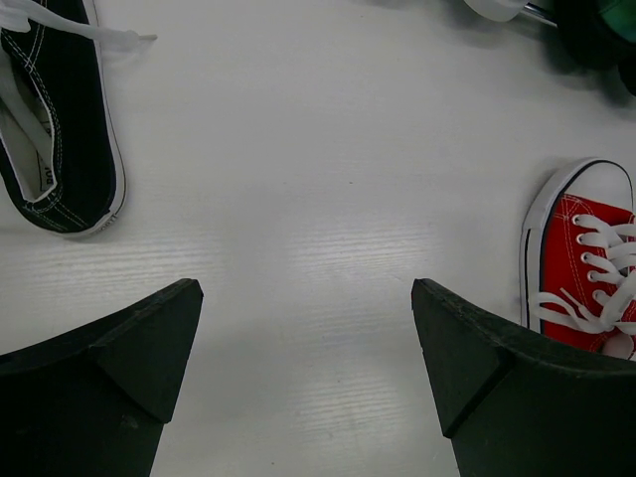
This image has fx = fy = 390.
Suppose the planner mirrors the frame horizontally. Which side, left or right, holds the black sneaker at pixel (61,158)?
Right.
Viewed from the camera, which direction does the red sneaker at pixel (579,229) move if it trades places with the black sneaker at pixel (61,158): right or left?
Left.
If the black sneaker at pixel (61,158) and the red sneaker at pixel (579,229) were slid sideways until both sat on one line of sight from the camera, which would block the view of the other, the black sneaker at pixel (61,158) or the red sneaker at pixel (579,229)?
The black sneaker.
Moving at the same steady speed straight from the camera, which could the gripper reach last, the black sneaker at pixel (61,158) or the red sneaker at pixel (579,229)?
The red sneaker.
